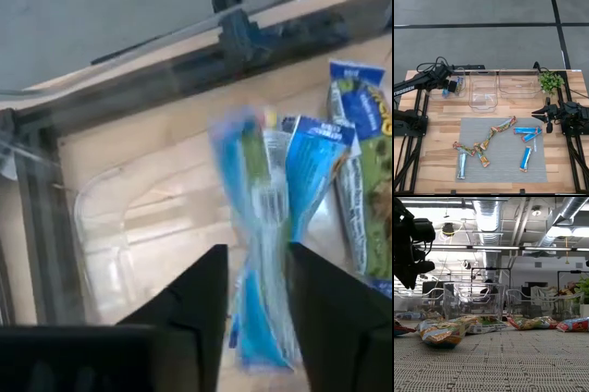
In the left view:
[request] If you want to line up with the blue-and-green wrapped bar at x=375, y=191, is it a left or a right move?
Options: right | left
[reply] right
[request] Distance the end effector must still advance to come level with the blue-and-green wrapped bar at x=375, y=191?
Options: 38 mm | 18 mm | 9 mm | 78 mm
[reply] 78 mm
